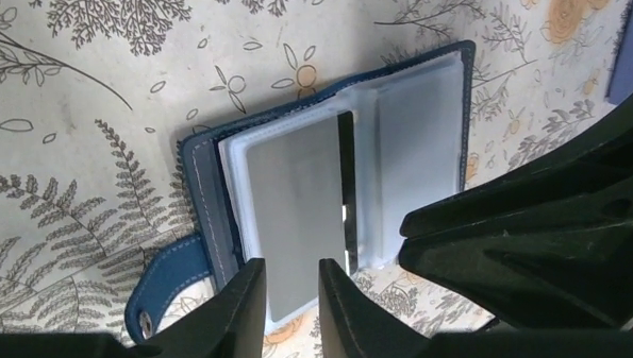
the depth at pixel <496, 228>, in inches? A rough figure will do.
7
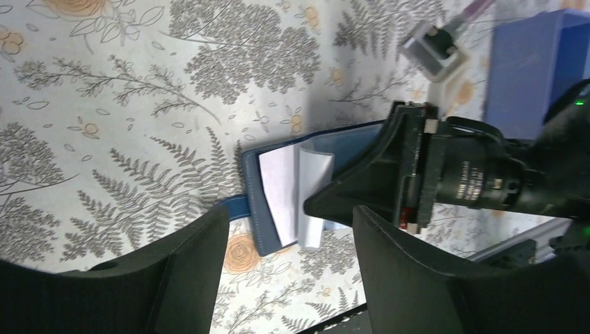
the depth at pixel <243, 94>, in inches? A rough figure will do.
10
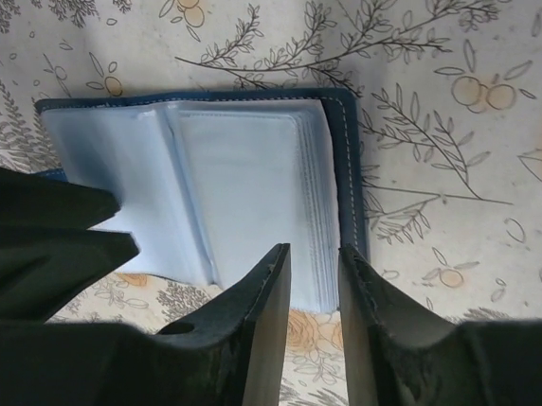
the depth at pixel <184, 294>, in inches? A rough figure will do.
10
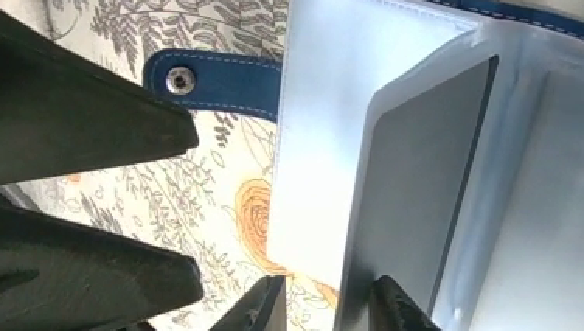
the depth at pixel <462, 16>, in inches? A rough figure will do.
6
